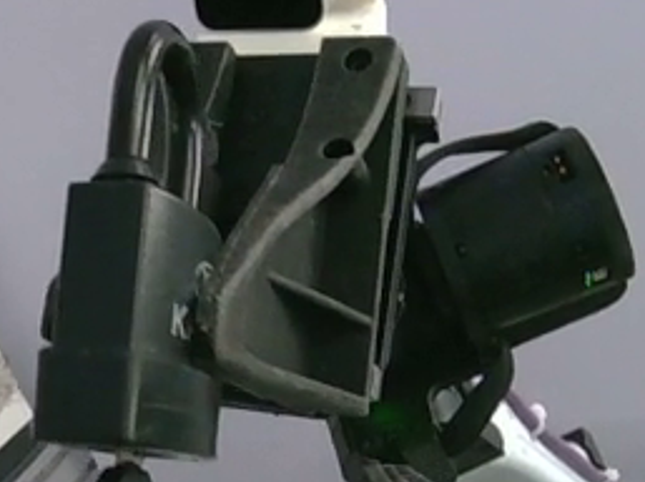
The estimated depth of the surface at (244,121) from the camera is 28.4cm.
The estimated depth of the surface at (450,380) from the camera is 37.2cm.
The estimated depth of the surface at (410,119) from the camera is 28.4cm.
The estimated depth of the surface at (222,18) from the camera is 31.1cm.
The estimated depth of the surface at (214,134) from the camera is 27.7cm.
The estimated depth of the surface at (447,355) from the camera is 37.1cm.
